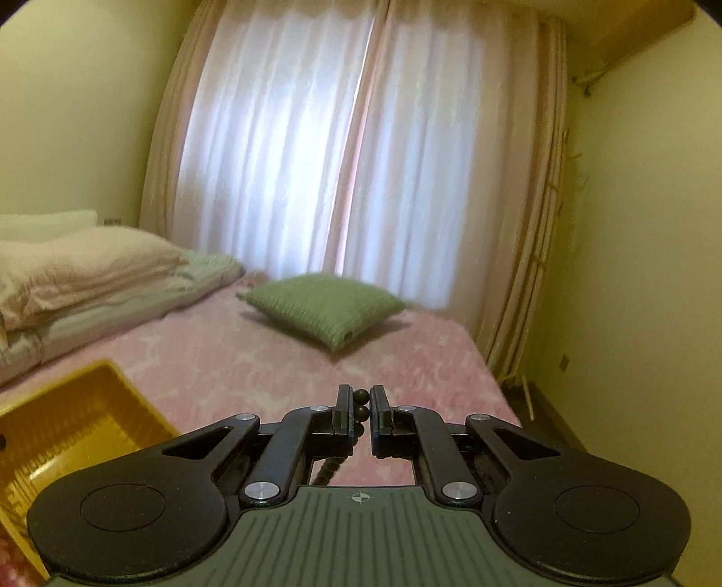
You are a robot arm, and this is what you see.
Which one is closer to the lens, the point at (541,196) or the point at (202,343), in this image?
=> The point at (202,343)
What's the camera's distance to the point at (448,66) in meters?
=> 1.71 m
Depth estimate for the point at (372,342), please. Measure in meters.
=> 1.06 m
